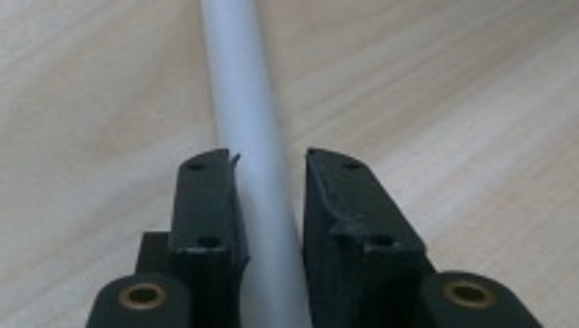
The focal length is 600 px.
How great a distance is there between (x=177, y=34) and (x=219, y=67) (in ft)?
0.064

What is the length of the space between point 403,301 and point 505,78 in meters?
0.082

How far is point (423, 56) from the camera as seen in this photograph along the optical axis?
0.141 m

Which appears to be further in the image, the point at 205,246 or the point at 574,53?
the point at 574,53

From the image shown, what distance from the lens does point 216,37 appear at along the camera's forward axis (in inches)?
5.05

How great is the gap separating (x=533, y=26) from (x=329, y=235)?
0.313ft

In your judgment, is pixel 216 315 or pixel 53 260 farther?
pixel 53 260

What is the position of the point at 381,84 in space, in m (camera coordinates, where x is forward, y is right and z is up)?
(0.136, 0.020, 0.018)

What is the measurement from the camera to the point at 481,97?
0.138m

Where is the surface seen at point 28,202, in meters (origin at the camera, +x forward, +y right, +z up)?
(0.113, -0.051, -0.008)

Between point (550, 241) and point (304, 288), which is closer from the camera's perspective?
point (304, 288)

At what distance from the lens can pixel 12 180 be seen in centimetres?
11.5

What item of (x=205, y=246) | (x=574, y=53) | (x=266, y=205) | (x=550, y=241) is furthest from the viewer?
(x=574, y=53)

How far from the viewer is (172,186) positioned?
0.118 metres

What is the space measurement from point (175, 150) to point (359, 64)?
0.047m

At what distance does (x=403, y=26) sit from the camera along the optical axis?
145 millimetres

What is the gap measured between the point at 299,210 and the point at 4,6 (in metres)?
0.089

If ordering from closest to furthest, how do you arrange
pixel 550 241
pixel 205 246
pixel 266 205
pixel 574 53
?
1. pixel 205 246
2. pixel 266 205
3. pixel 550 241
4. pixel 574 53

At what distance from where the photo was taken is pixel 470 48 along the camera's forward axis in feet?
0.473

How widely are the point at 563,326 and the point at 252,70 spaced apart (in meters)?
0.075

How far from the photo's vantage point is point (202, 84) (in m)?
0.129

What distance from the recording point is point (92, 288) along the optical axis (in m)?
0.107

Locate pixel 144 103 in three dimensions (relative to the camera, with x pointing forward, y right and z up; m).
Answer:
(0.127, -0.031, 0.013)
